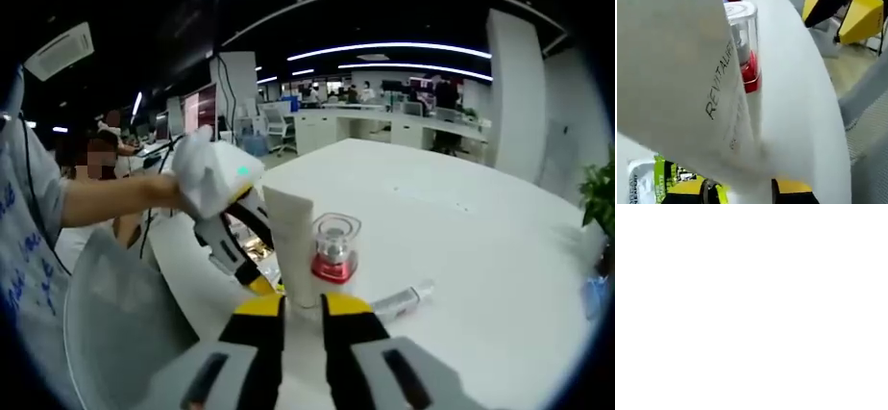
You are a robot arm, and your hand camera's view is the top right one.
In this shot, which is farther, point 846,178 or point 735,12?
point 846,178

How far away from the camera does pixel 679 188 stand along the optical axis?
0.08 metres

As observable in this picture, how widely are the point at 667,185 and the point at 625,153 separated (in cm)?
11.3

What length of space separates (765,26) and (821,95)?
0.32 m

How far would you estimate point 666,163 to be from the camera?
175 millimetres

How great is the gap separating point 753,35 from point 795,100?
7.23 inches

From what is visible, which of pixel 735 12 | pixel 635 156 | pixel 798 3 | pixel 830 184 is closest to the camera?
pixel 735 12

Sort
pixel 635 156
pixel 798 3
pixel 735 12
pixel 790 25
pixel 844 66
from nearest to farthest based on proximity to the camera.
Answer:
pixel 735 12, pixel 635 156, pixel 790 25, pixel 798 3, pixel 844 66

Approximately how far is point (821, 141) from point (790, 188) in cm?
13.4

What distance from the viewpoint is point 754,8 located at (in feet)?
0.23

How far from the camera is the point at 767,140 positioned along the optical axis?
0.20 meters

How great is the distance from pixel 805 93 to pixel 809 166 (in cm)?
12.7

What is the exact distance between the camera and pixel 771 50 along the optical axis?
354 millimetres

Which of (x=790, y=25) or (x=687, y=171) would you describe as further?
(x=790, y=25)

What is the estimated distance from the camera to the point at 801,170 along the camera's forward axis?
6.81 inches

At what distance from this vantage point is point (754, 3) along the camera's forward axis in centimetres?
72.2

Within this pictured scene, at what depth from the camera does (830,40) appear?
1177 millimetres

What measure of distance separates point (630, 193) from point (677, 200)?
0.557 ft

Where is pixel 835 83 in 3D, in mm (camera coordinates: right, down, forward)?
(751, -177, 1237)

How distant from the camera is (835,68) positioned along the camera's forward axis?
4.482 feet

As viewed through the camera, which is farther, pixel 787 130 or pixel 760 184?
pixel 787 130

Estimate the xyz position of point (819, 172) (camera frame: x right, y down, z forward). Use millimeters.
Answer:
(89, 87, 169)

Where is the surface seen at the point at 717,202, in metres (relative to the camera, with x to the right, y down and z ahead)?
(-0.039, 0.116, 0.147)
